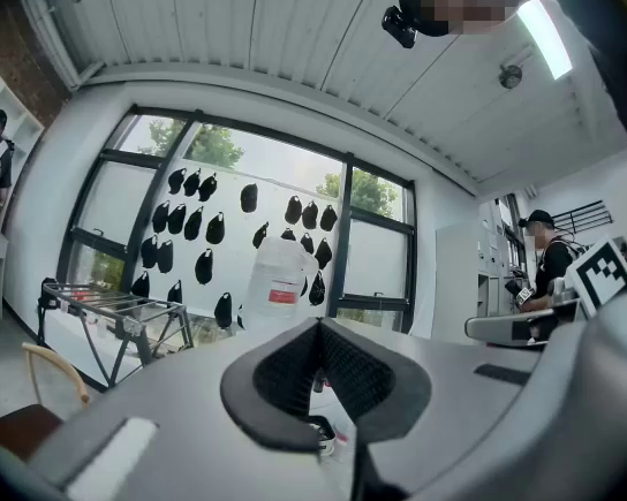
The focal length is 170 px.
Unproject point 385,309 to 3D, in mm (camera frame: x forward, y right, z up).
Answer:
(1577, 686, -574)

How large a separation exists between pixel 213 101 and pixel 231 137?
38.7 cm

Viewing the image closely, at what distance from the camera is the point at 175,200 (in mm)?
1173

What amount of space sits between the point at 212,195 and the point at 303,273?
3.449 ft

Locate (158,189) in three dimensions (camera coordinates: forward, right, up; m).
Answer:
(1.083, -1.264, 0.467)

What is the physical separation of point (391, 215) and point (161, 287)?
226.2cm

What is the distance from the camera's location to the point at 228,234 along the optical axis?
4.241 ft

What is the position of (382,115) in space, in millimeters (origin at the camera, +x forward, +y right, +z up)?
(1389, 700, 1352)

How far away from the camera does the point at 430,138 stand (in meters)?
1.499

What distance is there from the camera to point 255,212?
1.373 meters

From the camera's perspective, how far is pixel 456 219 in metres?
1.730

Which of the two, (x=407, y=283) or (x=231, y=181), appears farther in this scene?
(x=407, y=283)

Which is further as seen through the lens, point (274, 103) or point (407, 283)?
point (407, 283)

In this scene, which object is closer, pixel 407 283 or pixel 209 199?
pixel 209 199

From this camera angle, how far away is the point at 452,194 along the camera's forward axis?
1780 millimetres

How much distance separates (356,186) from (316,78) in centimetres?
110.9

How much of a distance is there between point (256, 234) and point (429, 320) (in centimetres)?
171.4

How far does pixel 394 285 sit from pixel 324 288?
765 mm

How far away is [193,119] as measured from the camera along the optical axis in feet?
3.923

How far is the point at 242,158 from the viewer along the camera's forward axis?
1392mm

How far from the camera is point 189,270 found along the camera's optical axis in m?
1.175
